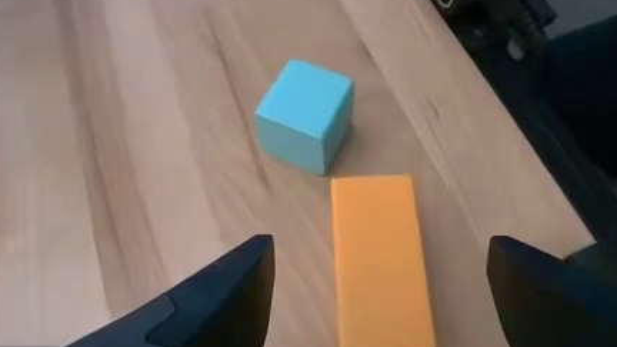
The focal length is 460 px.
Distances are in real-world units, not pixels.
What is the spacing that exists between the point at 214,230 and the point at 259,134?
4.2cm

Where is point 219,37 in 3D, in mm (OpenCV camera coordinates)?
(-44, -67, 234)

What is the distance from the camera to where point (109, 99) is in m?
0.220

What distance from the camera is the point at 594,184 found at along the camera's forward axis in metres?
0.187

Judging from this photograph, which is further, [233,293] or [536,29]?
[536,29]

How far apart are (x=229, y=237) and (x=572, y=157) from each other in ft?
0.488

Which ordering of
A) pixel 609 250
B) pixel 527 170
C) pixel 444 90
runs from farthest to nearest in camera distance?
pixel 444 90
pixel 527 170
pixel 609 250

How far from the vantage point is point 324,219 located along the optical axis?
18.6cm

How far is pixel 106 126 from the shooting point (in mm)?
212

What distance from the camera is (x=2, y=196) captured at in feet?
0.651

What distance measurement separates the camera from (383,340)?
0.442 feet

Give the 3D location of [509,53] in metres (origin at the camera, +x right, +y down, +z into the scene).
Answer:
(0.097, -0.058, 0.218)

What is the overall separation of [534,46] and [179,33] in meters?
0.168

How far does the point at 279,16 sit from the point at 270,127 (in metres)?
0.086

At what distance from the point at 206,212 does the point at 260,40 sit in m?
0.093

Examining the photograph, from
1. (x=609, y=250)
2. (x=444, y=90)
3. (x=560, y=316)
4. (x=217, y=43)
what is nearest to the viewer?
(x=560, y=316)

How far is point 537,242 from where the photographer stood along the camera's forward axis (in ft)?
0.578

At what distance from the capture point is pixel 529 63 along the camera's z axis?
0.207 meters

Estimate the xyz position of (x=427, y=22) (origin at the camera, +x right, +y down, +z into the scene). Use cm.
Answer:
(6.1, -7.7, 23.3)

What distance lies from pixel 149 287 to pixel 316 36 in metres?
0.139

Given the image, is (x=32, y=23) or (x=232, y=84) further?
(x=32, y=23)

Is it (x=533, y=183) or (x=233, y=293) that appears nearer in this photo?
(x=233, y=293)

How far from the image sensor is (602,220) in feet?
0.587
